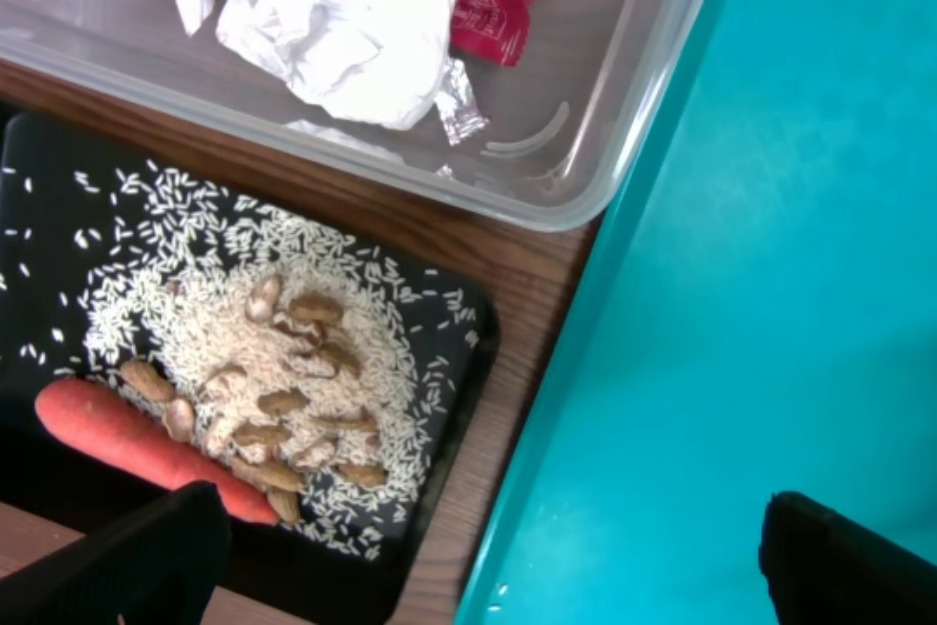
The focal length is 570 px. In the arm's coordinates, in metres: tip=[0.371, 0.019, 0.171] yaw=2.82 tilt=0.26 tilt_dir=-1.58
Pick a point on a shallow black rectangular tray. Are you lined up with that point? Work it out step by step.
Shallow black rectangular tray: pixel (2, 459)
Spot straight below the gripper: (526, 309)
Gap right in the picture ≈ -0.278 m
Gap up in the picture ≈ -0.088 m
Picture right, in the arm's axes = (cos(yaw), sin(yaw)) = (cos(2.82), sin(2.82)) = (-0.949, 0.316)
Picture up, in the arm's axes = (-sin(yaw), cos(yaw)) = (-0.316, -0.949)
Move = gap right · picture right + gap up · picture up = -0.278 · (-0.949, 0.316) + (-0.088) · (-0.316, -0.949) = (0.292, -0.004) m
Goal = tip + move = (0.371, 0.019) + (0.292, -0.004) = (0.663, 0.015) m
Distance to move = √(0.292² + (-0.004)²) = 0.292 m
Lined up (within 0.02 m)? 0.292 ≥ 0.02, so no
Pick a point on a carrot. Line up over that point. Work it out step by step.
Carrot: pixel (87, 417)
Spot straight below the gripper: (526, 309)
Gap right in the picture ≈ -0.217 m
Gap up in the picture ≈ -0.058 m
Picture right, in the arm's axes = (cos(yaw), sin(yaw)) = (cos(2.82), sin(2.82)) = (-0.949, 0.316)
Picture up, in the arm's axes = (-sin(yaw), cos(yaw)) = (-0.316, -0.949)
Move = gap right · picture right + gap up · picture up = -0.217 · (-0.949, 0.316) + (-0.058) · (-0.316, -0.949) = (0.224, -0.014) m
Goal = tip + move = (0.371, 0.019) + (0.224, -0.014) = (0.595, 0.005) m
Distance to move = √(0.224² + (-0.014)²) = 0.224 m
Lined up already (within 0.02 m)? 0.224 ≥ 0.02, so no
